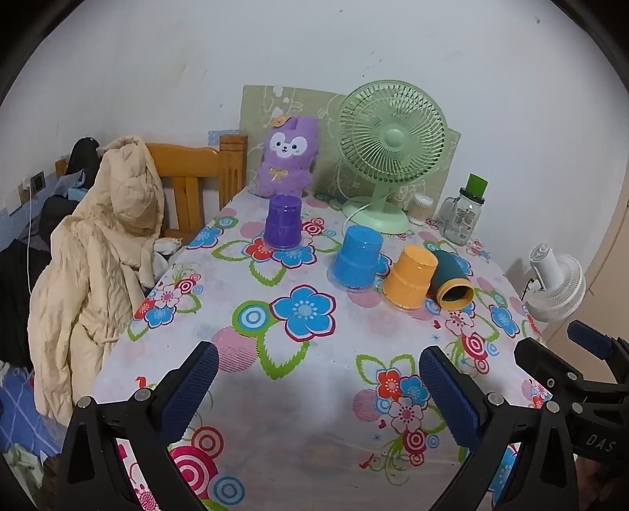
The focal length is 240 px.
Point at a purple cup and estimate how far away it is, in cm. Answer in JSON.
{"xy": [282, 231], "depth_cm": 38.6}
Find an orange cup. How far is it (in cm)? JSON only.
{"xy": [407, 284], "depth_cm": 31.3}
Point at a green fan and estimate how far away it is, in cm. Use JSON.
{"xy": [392, 130], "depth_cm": 35.3}
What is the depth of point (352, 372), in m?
0.249
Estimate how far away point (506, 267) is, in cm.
74.8
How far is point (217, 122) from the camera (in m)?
0.532
